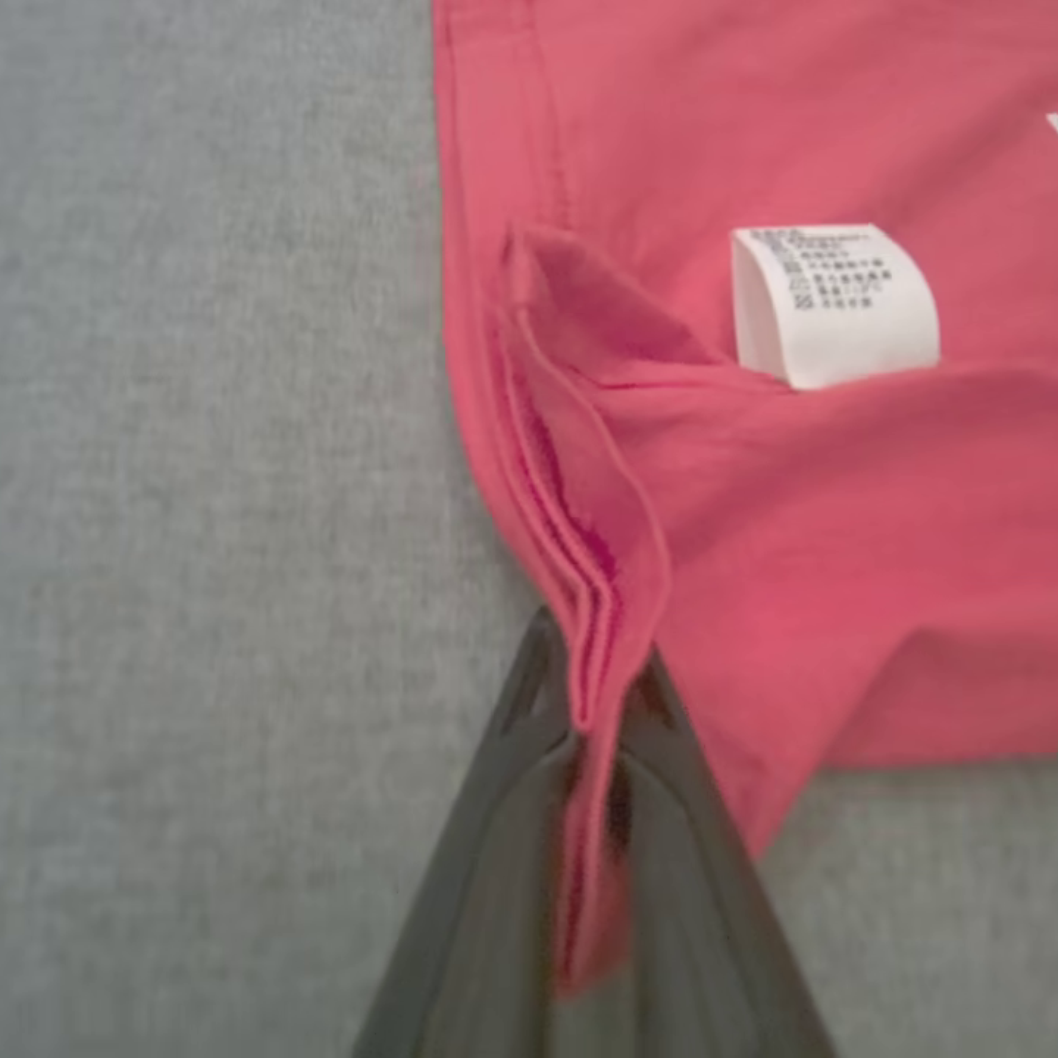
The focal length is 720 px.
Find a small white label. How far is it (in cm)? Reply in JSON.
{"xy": [838, 318], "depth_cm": 11.1}
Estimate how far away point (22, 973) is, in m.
0.08
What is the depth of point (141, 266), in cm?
11.3
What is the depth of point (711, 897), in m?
0.06
